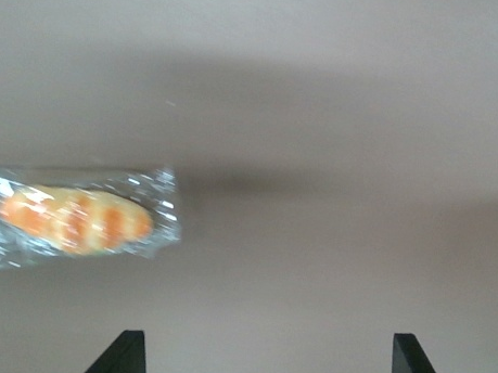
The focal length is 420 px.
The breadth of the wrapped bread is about 65 millimetres.
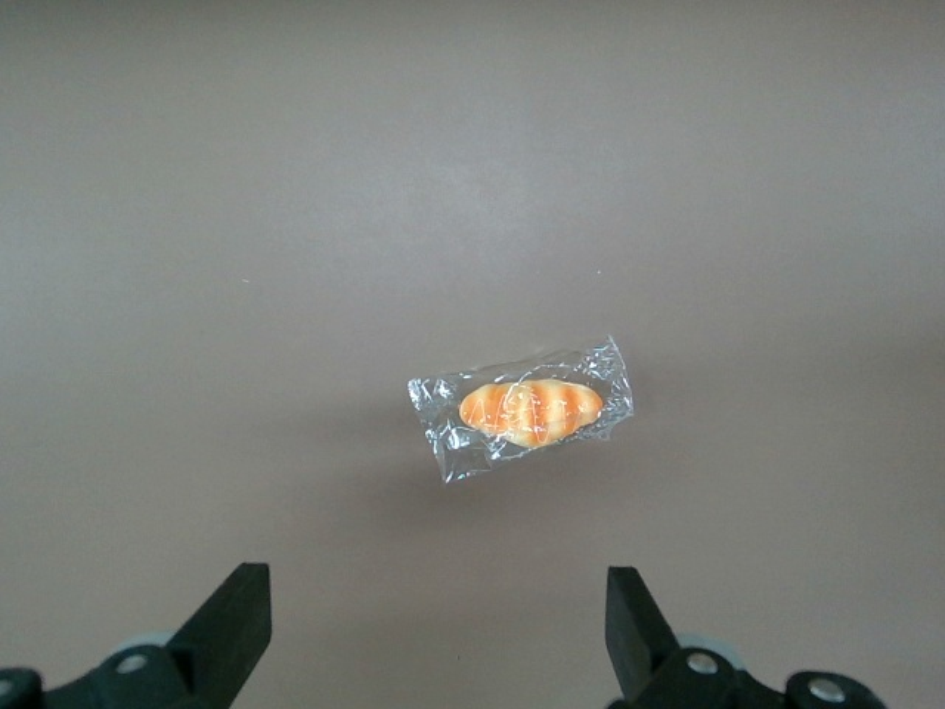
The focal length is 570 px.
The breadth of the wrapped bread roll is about 64 millimetres.
